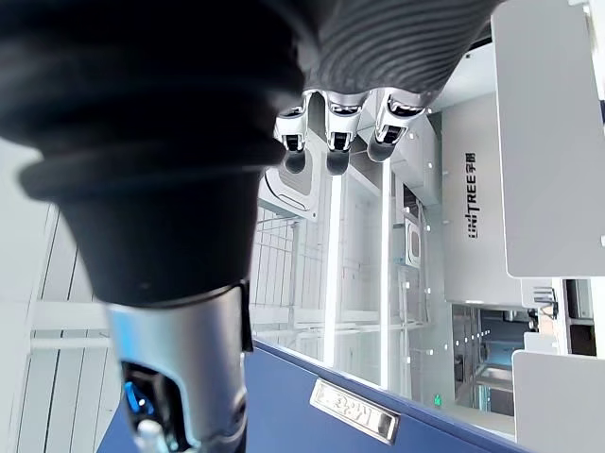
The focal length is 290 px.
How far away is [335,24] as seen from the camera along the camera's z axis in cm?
7.7

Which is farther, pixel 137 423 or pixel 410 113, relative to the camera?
pixel 410 113

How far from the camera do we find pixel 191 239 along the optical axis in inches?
2.41

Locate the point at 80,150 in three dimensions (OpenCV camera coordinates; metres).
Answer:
(-0.038, -0.015, 0.051)

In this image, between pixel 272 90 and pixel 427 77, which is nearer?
pixel 272 90

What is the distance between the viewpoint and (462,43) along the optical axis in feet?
0.289

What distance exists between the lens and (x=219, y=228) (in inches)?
2.51

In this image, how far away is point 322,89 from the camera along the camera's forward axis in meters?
0.101

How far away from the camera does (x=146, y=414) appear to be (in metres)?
0.078

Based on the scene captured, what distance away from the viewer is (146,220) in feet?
0.185

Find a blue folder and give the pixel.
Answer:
(285,407)

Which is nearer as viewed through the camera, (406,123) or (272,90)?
(272,90)

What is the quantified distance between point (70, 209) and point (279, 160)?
44 mm

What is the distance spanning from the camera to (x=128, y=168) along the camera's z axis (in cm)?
5.2

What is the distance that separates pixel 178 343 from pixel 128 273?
22 millimetres

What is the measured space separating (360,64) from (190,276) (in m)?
0.084

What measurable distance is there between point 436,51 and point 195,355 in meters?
0.114

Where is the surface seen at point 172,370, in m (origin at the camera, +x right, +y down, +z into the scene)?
(-0.031, 0.034, 0.073)
